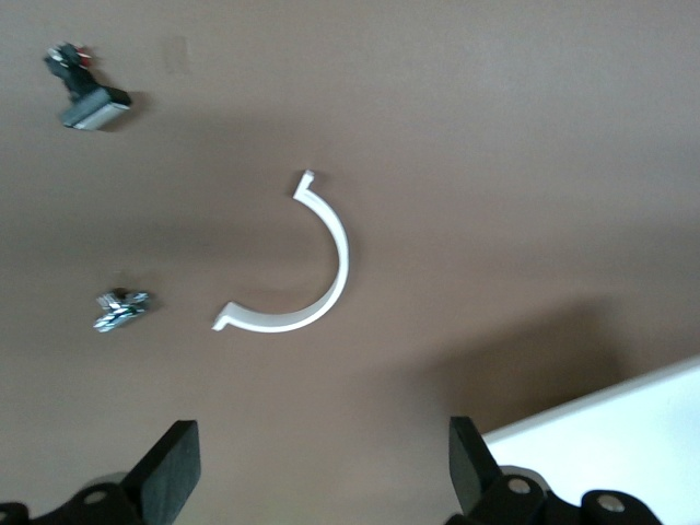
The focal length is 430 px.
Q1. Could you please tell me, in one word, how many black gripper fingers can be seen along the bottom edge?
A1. Two

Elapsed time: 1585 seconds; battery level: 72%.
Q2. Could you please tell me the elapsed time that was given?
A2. The elapsed time is 1585 seconds.

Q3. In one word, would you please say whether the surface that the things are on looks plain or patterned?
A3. Plain

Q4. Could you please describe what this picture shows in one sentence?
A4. A white curved piece, a small shiny metallic item and a dark item with a bit of red lie on a brownish surface, with black gripper fingers at the bottom and a bright white panel in the lower right corner.

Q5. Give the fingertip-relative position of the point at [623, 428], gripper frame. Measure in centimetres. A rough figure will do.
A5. Right 24 centimeters; down 9 centimeters; forward 18 centimeters

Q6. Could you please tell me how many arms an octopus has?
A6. An octopus has eight arms.

